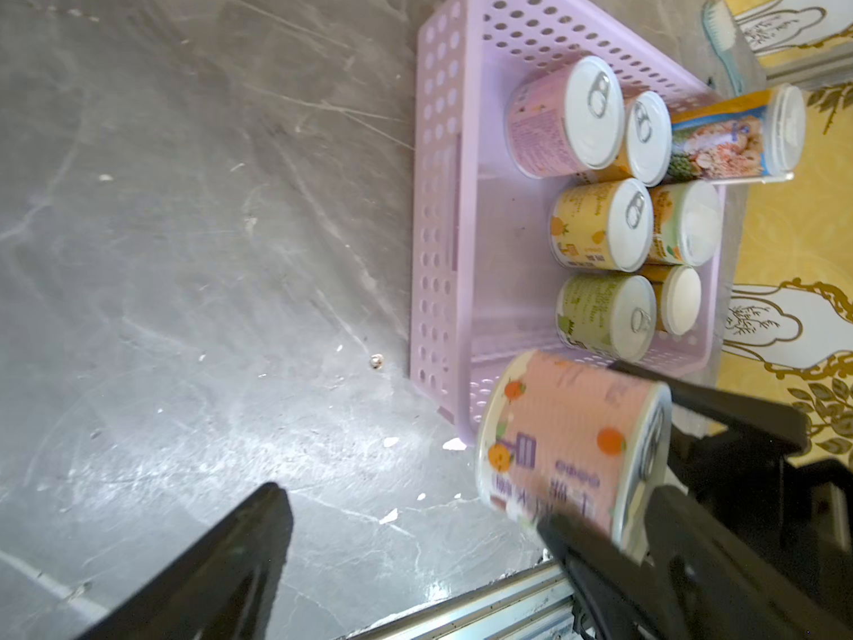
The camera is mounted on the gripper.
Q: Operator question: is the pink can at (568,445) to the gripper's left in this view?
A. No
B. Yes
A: A.
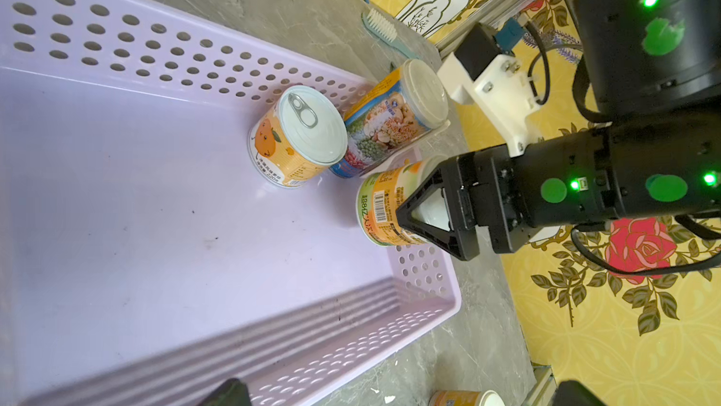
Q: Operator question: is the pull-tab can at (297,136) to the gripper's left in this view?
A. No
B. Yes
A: B.
